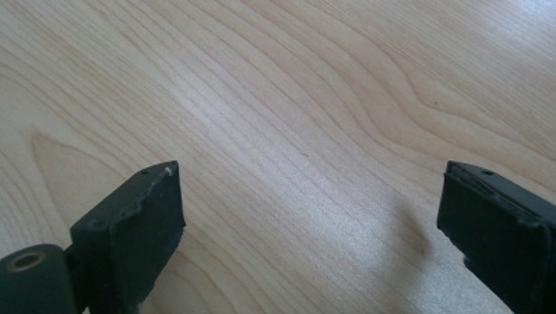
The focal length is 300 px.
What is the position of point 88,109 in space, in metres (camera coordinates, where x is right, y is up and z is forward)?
(-0.080, 0.020, 0.129)

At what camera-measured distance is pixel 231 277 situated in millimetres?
103

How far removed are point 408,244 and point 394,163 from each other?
0.031m

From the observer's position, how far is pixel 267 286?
0.334ft

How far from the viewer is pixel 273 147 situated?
0.400ft

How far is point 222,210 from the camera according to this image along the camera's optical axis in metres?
0.112

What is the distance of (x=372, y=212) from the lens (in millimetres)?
112

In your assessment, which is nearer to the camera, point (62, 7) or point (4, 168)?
point (4, 168)

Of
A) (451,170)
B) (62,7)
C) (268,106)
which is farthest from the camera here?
(62,7)

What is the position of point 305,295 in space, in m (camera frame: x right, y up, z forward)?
(0.009, -0.046, 0.101)

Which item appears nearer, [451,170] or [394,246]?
[451,170]

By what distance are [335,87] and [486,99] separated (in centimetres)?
6.7

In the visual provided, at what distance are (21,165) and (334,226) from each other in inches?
4.81

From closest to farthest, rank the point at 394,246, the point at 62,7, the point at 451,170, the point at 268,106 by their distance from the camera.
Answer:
the point at 451,170 → the point at 394,246 → the point at 268,106 → the point at 62,7

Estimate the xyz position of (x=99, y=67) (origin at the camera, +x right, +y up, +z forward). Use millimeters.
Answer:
(-80, 40, 137)

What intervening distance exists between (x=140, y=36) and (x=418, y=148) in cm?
13.5

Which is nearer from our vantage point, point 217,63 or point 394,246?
point 394,246

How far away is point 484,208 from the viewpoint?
72 millimetres

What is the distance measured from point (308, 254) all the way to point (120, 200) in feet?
0.210

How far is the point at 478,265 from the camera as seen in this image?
7.5cm

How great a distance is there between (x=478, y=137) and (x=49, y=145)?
0.573ft

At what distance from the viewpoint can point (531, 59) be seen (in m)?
0.141

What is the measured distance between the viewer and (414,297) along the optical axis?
10.0 cm
